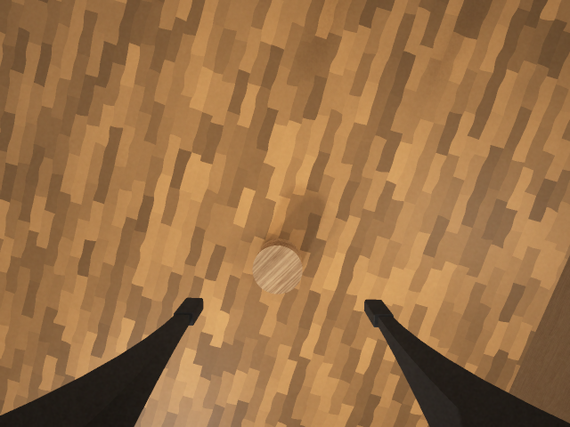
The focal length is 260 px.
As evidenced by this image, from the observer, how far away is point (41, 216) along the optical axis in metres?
0.247

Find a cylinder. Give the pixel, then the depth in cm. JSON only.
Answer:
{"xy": [278, 266], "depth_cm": 21.5}

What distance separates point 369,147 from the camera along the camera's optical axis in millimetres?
231

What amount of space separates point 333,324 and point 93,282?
0.236 metres

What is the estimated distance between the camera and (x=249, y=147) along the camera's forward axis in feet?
0.768

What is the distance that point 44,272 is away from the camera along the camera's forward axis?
252 mm

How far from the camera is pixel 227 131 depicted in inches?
9.18

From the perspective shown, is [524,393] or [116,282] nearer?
[116,282]

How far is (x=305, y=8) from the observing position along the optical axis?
22.1 centimetres

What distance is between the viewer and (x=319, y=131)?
0.231 m

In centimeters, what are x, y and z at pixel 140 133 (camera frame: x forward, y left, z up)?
(23.6, 13.2, 7.2)

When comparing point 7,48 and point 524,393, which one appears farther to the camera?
point 524,393

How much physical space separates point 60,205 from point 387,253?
311 mm

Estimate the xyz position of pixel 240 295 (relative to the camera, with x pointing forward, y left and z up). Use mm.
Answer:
(249, 43, -79)

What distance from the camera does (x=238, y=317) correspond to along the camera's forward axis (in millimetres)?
251

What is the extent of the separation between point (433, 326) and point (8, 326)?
1.368 ft

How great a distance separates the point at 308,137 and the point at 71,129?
8.52 inches
